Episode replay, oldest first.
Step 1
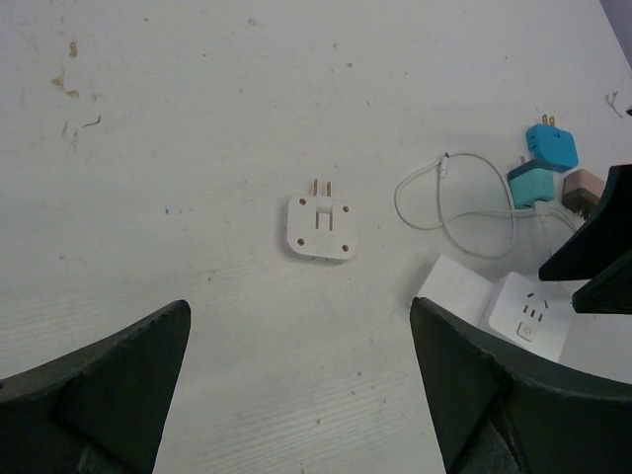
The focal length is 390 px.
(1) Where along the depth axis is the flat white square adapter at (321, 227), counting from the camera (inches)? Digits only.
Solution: 12.9
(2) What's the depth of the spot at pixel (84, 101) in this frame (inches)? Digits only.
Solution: 11.8
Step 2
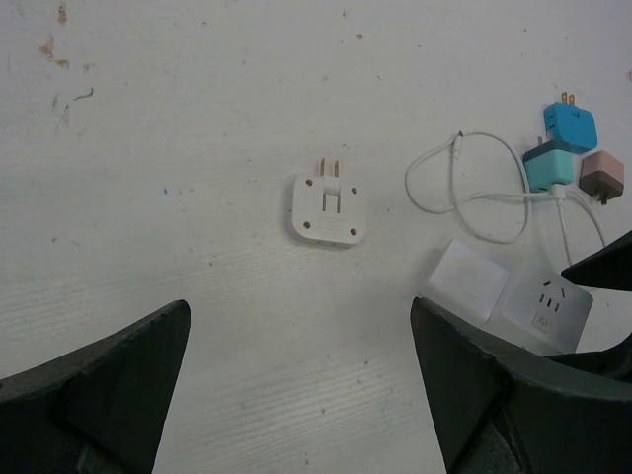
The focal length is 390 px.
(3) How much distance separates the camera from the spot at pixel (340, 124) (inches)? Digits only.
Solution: 13.8
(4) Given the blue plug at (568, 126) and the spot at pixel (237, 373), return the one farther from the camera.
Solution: blue plug at (568, 126)
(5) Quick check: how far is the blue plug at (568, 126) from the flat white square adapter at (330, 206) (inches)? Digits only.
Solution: 12.9
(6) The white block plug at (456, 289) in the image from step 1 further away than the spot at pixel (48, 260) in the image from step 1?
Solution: Yes.
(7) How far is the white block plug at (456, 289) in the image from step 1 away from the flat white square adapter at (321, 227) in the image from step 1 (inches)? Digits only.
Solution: 5.1
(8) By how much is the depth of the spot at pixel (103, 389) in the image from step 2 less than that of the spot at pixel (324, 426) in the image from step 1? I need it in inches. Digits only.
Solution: 8.2
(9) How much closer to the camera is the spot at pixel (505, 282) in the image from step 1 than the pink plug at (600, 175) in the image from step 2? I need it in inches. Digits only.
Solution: 4.4
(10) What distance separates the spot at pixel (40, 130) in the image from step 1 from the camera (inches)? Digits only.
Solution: 11.2
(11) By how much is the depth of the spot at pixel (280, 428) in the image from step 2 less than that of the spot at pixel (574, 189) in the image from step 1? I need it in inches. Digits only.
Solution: 7.3
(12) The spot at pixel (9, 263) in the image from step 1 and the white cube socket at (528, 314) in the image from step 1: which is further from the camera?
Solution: white cube socket at (528, 314) in the image from step 1
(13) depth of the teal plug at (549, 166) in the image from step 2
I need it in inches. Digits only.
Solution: 15.4
